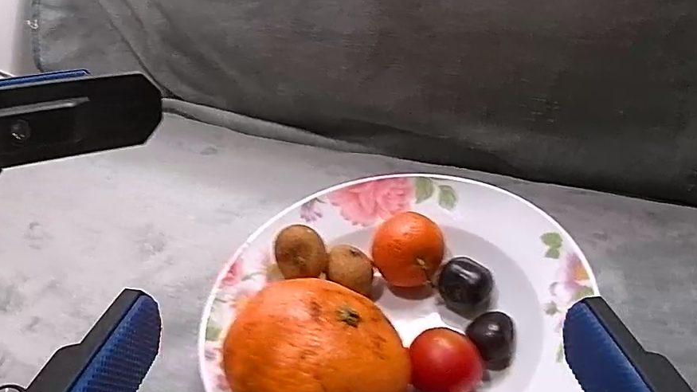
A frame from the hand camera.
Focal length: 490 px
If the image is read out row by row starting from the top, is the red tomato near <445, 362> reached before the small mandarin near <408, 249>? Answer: no
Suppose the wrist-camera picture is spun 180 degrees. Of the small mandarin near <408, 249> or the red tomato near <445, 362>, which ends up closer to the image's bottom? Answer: the small mandarin
